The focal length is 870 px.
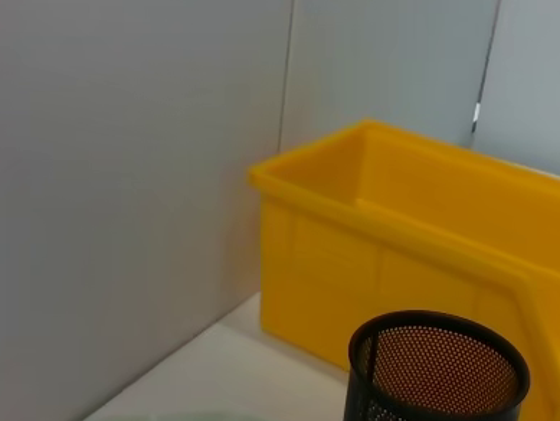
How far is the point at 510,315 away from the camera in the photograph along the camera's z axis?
46.2cm

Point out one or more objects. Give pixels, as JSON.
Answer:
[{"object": "trash can", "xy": [436, 237]}]

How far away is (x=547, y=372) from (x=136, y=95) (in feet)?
0.849

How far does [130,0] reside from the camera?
0.432 meters

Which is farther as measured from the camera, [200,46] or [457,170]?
[457,170]

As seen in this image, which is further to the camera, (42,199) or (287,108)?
(287,108)

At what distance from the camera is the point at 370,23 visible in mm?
661

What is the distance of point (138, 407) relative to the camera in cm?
51.5

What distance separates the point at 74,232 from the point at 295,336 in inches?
7.32

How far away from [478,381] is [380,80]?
13.10 inches

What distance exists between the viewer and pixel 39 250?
0.431 metres

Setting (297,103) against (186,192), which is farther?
(297,103)

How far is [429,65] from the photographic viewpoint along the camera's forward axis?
788 mm

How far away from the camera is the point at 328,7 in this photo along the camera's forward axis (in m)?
0.599

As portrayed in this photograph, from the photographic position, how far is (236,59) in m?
0.524

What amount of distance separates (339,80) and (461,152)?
0.359ft

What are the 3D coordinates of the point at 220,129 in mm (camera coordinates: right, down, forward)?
(-36, -50, 533)

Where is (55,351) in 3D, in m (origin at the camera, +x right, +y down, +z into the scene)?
(-0.118, 0.074, 0.466)
